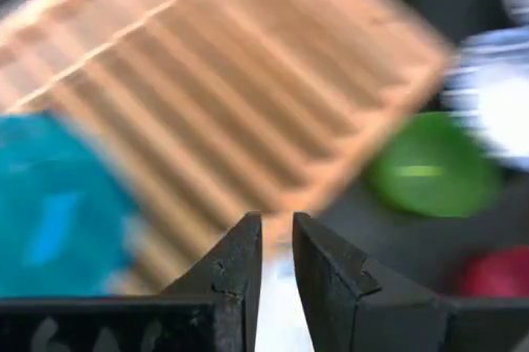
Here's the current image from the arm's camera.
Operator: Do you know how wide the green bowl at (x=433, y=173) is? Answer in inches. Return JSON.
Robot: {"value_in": 4.9}
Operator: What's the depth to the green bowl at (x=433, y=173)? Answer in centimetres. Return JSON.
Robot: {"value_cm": 40.7}
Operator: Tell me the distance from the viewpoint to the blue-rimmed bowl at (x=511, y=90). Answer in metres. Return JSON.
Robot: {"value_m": 0.450}
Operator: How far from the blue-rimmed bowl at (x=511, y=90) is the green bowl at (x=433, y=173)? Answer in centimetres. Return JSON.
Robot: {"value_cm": 17.7}
